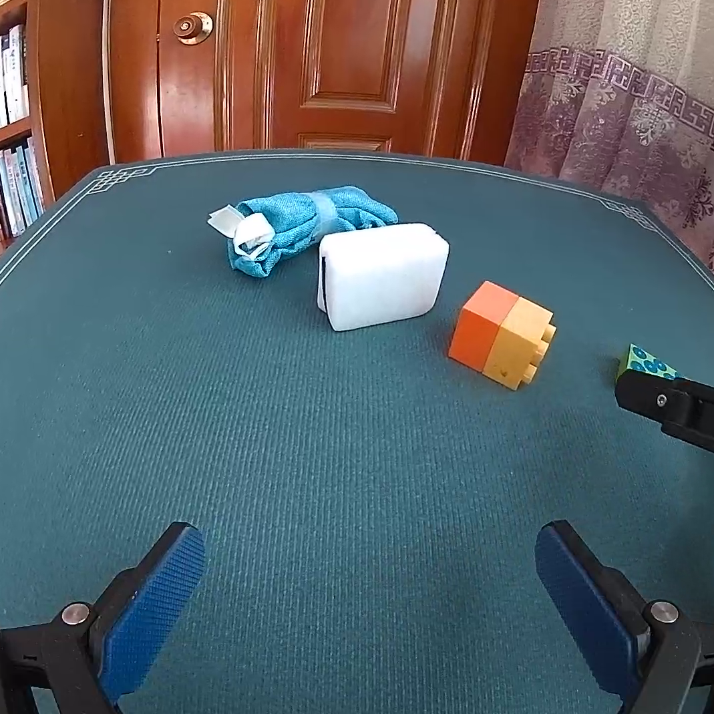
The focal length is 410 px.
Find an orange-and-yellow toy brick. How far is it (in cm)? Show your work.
Location: (504, 332)
Edges: (460, 314), (543, 356)
Size in pixels = √((543 − 460)² + (356 − 314)²) = 93 px
Real size ≈ 4.2 cm
Distance = focal length × real size / size in pixels = 410 × 4.2 / 93 = 18.5 cm
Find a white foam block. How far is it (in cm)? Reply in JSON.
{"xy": [378, 275], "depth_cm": 18.4}
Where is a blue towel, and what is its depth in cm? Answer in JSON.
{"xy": [300, 218], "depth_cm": 21.4}
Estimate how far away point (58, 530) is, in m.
0.121
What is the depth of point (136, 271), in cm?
23.0
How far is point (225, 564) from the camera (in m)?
0.126
